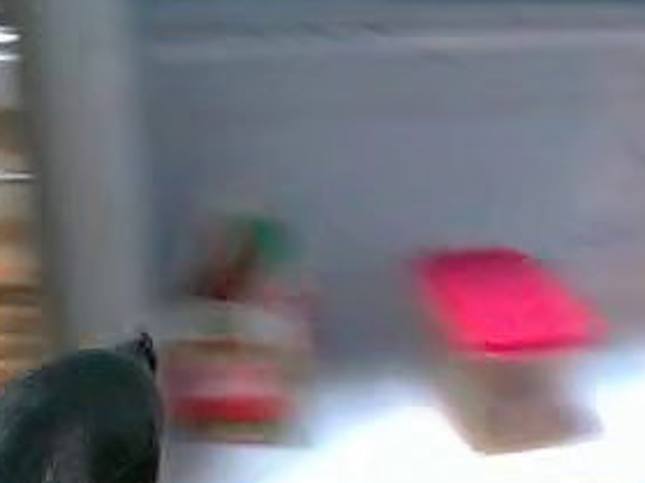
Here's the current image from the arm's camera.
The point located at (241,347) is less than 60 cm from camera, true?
yes
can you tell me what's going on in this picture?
it's a blurry view of a container with a bright lid and a red, white and green item next to it on a pale surface, with a dark gripper tip in the lower left corner.
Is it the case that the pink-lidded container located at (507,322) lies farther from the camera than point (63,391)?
yes
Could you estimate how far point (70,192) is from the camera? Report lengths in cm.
30.8 cm
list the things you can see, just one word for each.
container, lid, package, gripper, surface
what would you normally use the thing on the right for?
storing food or small items
